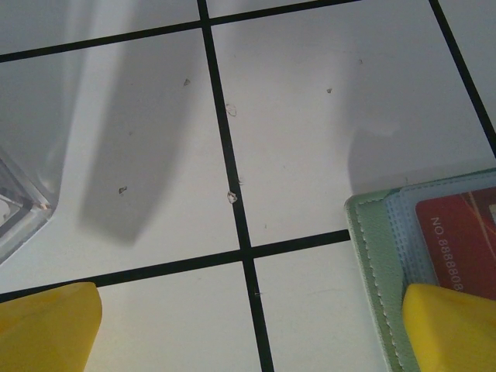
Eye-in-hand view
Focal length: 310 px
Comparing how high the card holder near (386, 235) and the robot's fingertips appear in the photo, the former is higher.
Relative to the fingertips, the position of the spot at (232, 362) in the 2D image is lower.
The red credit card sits 2.7 inches from the gripper's fingertips.
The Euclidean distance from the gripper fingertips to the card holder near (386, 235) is 1.9 inches.
